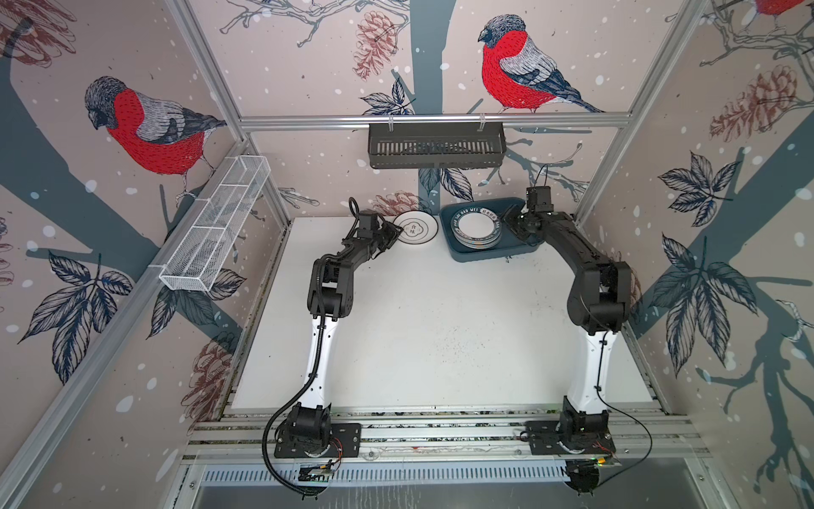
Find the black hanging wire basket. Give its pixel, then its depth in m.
(416, 146), 1.075 m
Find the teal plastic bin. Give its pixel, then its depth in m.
(459, 252), 1.076 m
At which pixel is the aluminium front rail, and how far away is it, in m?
(388, 435), 0.757 m
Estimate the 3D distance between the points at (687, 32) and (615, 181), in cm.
43.7
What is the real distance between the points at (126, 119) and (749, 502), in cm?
152.1
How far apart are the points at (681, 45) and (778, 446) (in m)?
0.904
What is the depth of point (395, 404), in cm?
80.7
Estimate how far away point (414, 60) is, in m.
0.848
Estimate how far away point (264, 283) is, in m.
1.098
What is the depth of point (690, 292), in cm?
74.8
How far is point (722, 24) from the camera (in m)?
0.672
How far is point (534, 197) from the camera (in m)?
0.827
